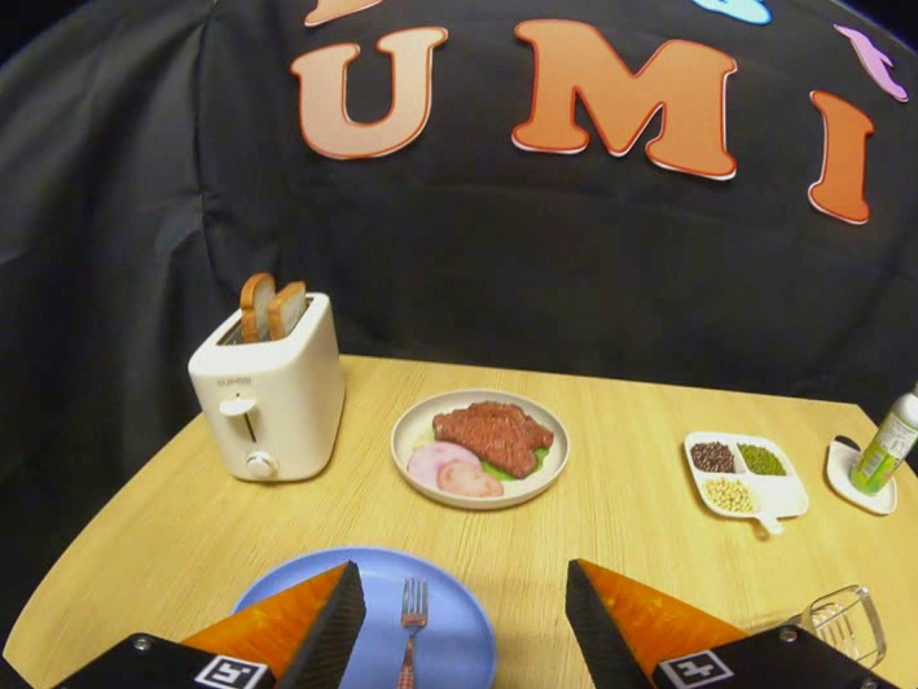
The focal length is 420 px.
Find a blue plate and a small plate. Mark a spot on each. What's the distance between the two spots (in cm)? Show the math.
Blue plate: pixel (457, 637), depth ≈ 27.7 cm
Small plate: pixel (411, 434), depth ≈ 51.3 cm
Gap across the image ≈ 17.1 cm
Depth gap = 51.3 − 27.7 = 23.6 cm
Total distance = √(gap across the image² + depth gap²) = √(17.1² + 23.6²) = 29.1 cm
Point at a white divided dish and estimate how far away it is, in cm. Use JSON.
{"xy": [780, 492], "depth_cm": 38.7}
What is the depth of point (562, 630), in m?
0.291
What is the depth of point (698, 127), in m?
0.448
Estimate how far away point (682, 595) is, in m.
0.306
